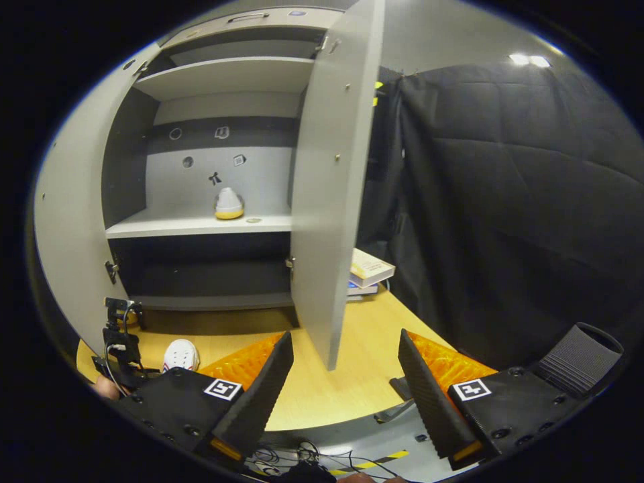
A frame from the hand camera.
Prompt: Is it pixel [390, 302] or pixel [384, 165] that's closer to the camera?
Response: Pixel [390, 302].

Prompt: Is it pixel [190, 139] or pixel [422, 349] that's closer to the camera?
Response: Pixel [422, 349].

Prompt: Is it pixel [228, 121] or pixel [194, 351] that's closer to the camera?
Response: Pixel [194, 351].

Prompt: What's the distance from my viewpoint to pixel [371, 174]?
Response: 106.1cm.

